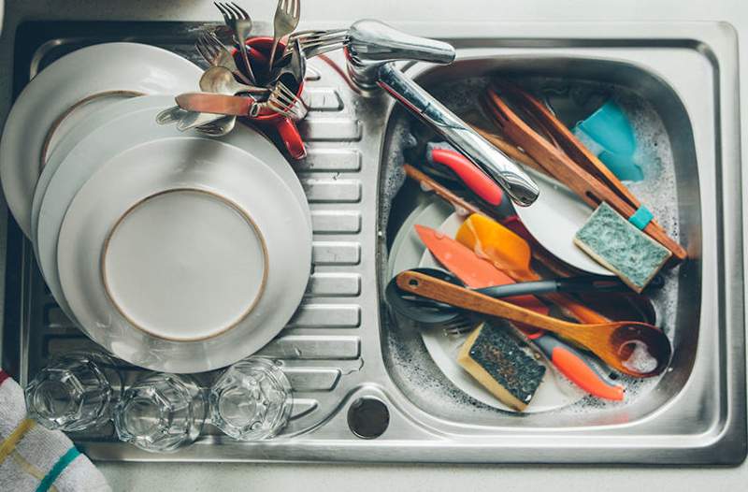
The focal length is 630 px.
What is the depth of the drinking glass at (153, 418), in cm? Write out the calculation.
Opposite edges: (113, 413), (205, 412)
True span across the view ≈ 8.7 cm
Span in the image = sqrt((205 - 113)^2 + (413 - 412)^2) = 92 px
Depth = focal length * true span / span in the image = 630 * 8.7 / 92 = 59.6 cm
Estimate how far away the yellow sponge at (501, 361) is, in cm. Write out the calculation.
Opposite edges: (468, 334), (535, 393)
True span across the view ≈ 9.4 cm
Span in the image = sqrt((535 - 468)^2 + (393 - 334)^2) = 89 px
Depth = focal length * true span / span in the image = 630 * 9.4 / 89 = 66.5 cm
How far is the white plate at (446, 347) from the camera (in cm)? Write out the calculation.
Opposite edges: (411, 212), (553, 411)
True span across the view ≈ 27.2 cm
Span in the image = sqrt((553 - 411)^2 + (411 - 212)^2) = 244 px
Depth = focal length * true span / span in the image = 630 * 27.2 / 244 = 70.2 cm
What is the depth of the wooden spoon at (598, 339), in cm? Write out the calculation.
Opposite edges: (403, 271), (670, 360)
True span across the view ≈ 29.6 cm
Span in the image = sqrt((670 - 403)^2 + (360 - 271)^2) = 281 px
Depth = focal length * true span / span in the image = 630 * 29.6 / 281 = 66.4 cm
